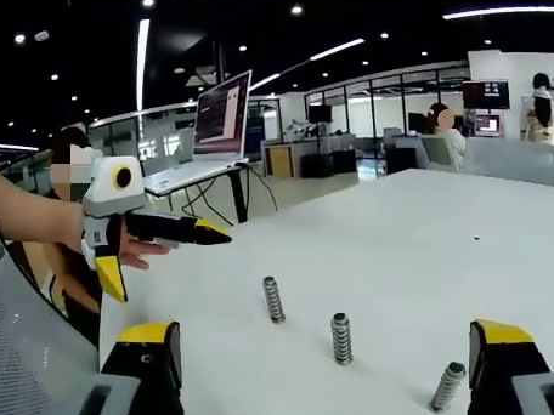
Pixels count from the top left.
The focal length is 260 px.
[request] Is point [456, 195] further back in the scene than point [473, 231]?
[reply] yes
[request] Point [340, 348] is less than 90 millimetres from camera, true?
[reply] no
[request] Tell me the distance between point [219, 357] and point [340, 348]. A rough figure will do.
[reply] 133 millimetres
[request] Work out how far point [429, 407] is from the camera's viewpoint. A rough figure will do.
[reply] 131 millimetres
